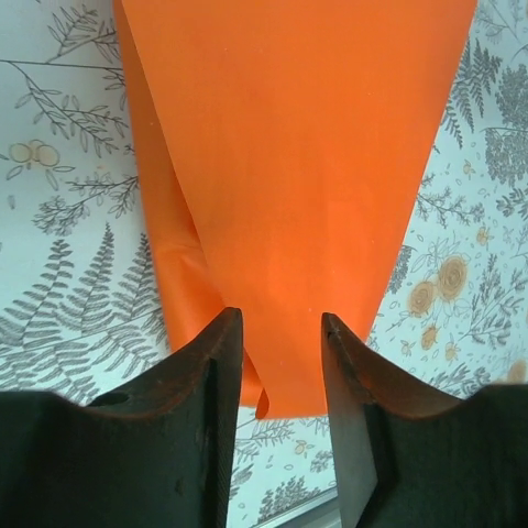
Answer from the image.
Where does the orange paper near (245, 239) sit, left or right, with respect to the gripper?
Left, I think.
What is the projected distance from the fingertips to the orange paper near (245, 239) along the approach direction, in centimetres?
7 centimetres along the approach axis.
